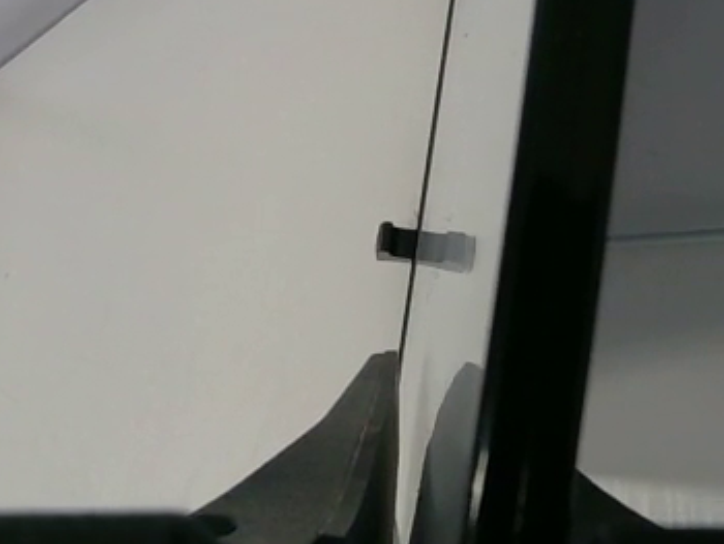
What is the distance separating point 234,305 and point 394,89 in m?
0.159

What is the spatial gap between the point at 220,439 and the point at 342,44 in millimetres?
232

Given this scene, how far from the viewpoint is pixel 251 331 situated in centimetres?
46.0

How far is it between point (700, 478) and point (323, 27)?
32.8 cm

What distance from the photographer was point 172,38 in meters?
0.624

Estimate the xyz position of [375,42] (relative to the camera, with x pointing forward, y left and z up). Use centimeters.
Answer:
(43.0, -0.8, 12.2)

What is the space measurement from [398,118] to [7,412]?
1.635 ft

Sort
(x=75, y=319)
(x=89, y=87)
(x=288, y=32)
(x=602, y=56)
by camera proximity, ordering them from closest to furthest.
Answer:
1. (x=602, y=56)
2. (x=288, y=32)
3. (x=75, y=319)
4. (x=89, y=87)

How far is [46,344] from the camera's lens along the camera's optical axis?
0.686 metres

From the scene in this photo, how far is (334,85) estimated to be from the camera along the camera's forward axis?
0.450 meters

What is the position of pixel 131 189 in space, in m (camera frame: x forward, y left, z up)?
(0.622, 0.172, 0.062)

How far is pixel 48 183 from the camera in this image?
2.504ft

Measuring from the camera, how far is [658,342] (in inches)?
10.72

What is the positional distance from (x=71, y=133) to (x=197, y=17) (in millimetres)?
212

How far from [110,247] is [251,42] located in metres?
0.201

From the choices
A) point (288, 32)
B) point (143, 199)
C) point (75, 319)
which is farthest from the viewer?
point (75, 319)

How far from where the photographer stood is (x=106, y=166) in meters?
0.665

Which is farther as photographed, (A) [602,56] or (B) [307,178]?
(B) [307,178]

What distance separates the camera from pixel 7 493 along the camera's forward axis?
68.5cm

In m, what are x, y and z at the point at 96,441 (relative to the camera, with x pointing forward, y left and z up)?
(0.578, 0.185, -0.119)

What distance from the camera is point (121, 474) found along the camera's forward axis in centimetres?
53.9

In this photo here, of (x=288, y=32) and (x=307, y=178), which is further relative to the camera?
(x=288, y=32)

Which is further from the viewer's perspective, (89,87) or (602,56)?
(89,87)
